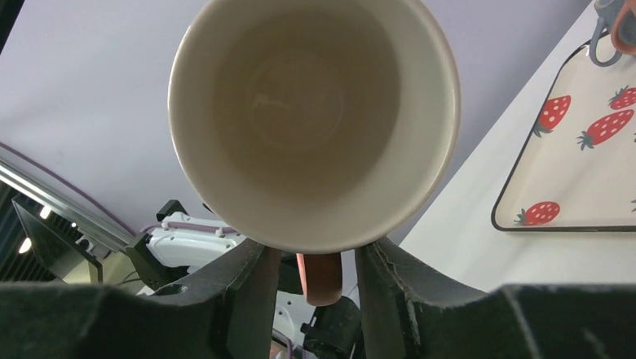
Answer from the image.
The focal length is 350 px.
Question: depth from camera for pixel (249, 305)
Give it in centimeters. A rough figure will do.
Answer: 8 cm, roughly.

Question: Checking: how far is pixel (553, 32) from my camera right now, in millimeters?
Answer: 713 mm.

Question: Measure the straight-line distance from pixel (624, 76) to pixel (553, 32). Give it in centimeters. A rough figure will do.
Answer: My estimate is 32 cm.

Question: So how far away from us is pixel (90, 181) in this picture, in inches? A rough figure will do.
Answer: The depth is 31 in.

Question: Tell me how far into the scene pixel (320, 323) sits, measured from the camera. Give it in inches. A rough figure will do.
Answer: 19 in, roughly.

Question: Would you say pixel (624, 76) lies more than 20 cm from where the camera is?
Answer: Yes.

